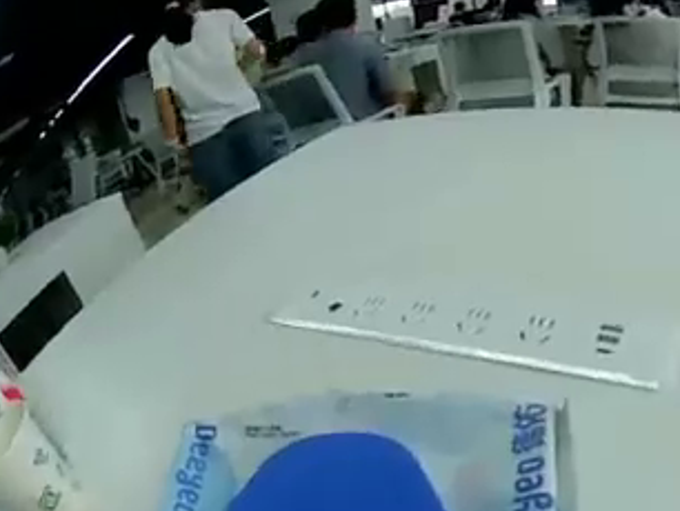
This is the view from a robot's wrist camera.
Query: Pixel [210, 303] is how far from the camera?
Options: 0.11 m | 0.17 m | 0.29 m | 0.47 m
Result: 0.47 m
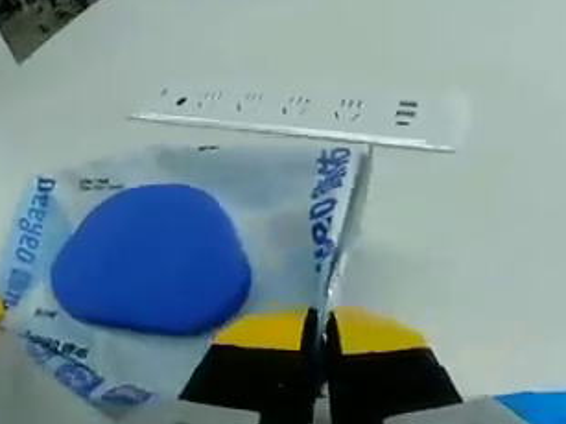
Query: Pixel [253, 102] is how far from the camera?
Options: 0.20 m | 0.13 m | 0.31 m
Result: 0.31 m
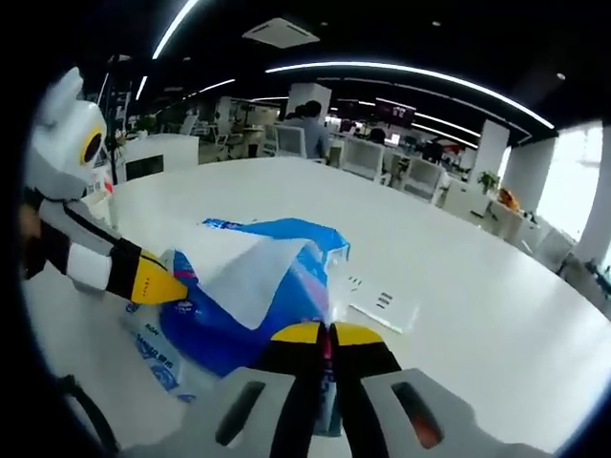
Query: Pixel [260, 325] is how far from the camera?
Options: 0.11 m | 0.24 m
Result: 0.11 m
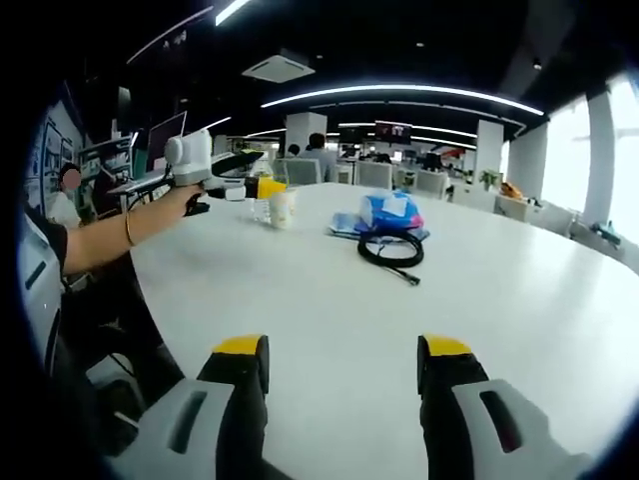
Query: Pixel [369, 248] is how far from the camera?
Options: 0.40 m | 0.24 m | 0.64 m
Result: 0.40 m
